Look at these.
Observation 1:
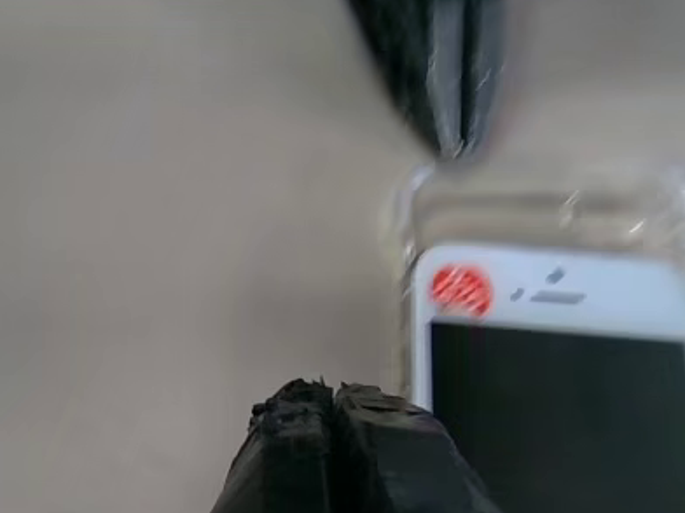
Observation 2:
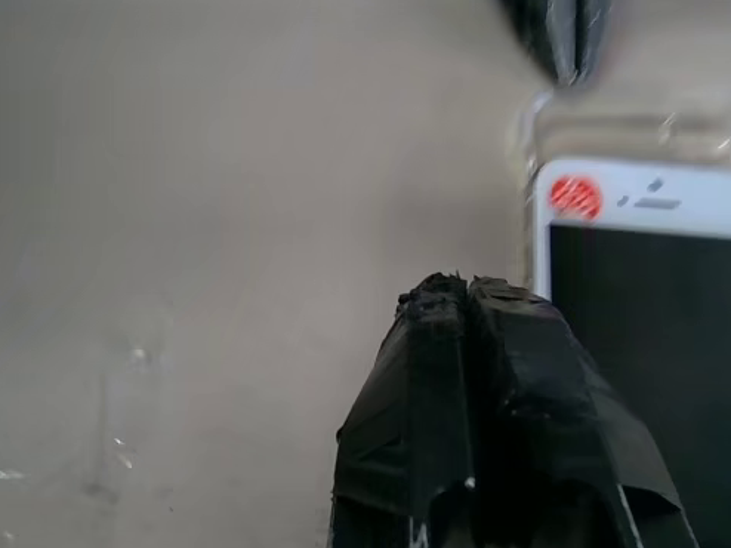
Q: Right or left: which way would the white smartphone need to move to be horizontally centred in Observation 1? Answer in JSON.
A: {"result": "left"}
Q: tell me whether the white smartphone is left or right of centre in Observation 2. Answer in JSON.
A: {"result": "right"}
